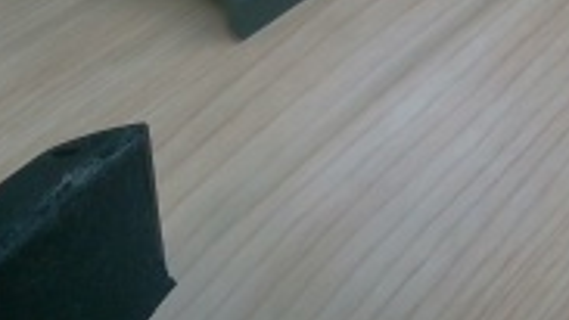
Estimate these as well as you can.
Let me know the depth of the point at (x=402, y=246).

about 144 millimetres

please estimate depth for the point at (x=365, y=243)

about 146 millimetres

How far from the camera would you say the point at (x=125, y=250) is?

about 85 millimetres

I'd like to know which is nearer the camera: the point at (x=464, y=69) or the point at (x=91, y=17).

the point at (x=464, y=69)

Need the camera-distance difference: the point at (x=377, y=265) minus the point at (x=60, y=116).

about -34 millimetres

